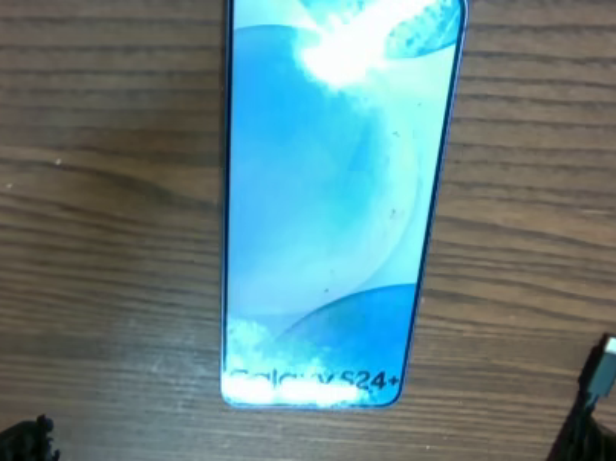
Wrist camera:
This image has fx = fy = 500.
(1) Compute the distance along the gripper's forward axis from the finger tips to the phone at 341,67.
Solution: The phone at 341,67: 0.101 meters.
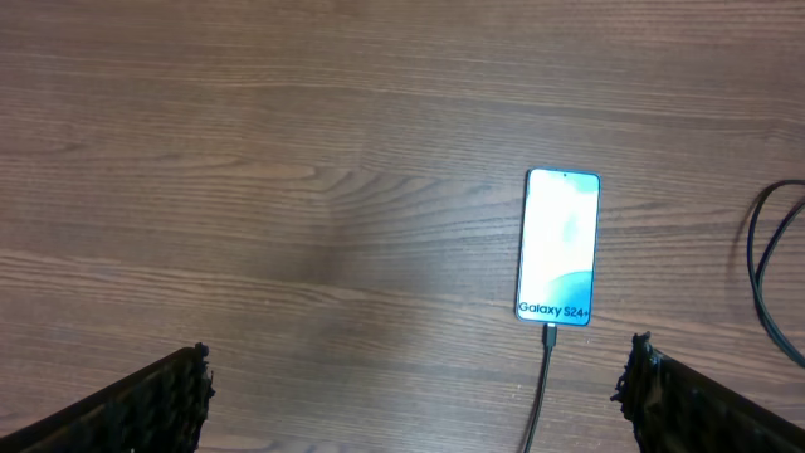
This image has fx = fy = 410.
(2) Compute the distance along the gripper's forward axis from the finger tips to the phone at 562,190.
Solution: The phone at 562,190: 0.326 meters.
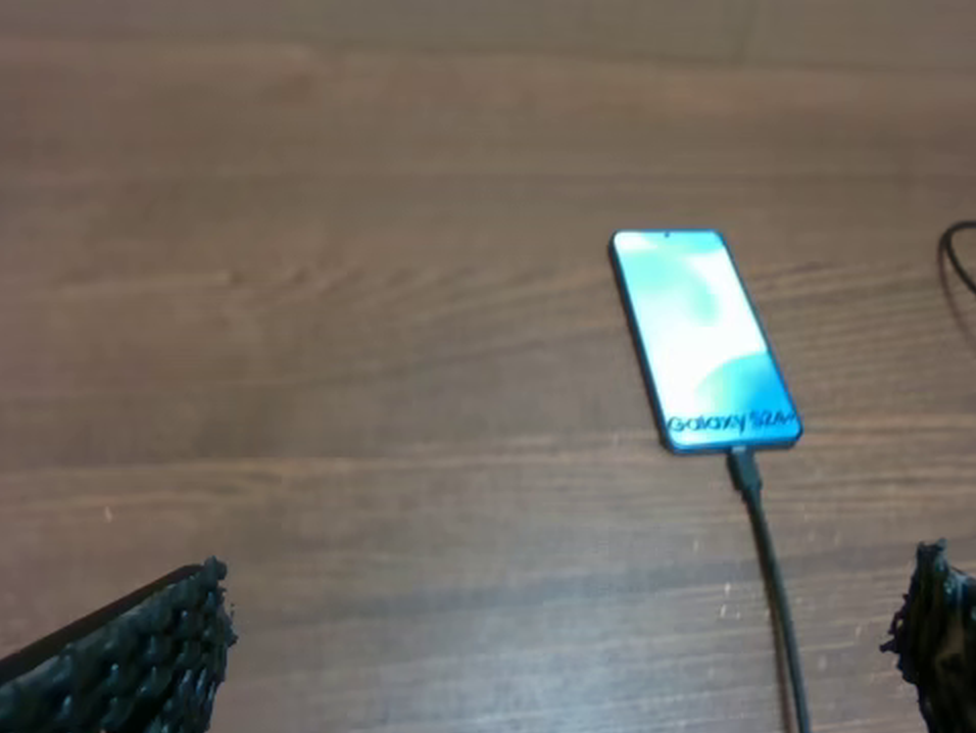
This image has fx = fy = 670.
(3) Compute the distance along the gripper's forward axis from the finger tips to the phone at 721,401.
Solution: The phone at 721,401: 0.238 meters.
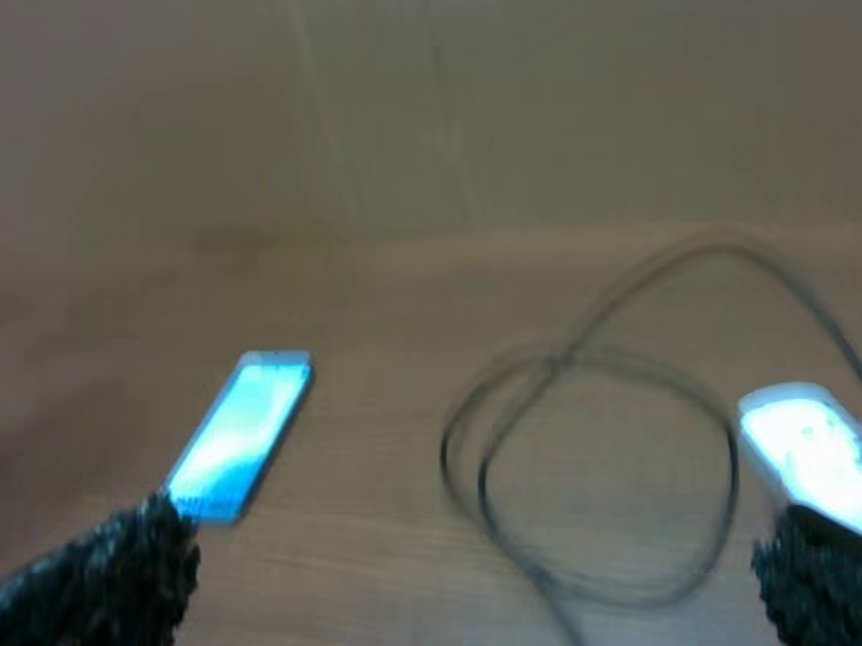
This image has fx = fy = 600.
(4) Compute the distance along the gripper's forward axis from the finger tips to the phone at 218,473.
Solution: The phone at 218,473: 0.294 meters.
